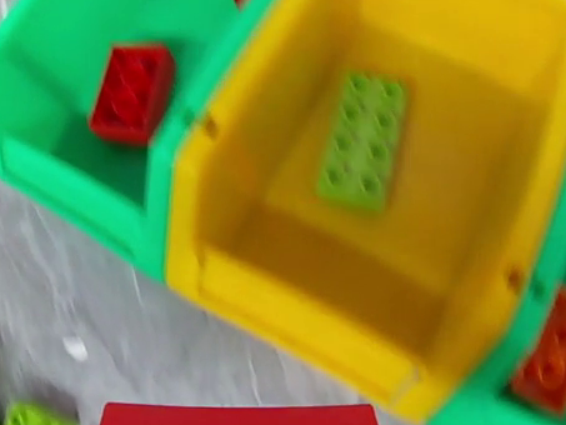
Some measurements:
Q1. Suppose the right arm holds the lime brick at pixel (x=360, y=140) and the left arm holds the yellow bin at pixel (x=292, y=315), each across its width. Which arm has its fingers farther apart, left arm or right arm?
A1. Left arm.

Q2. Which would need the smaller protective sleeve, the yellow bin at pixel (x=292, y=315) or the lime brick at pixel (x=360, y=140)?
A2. The lime brick.

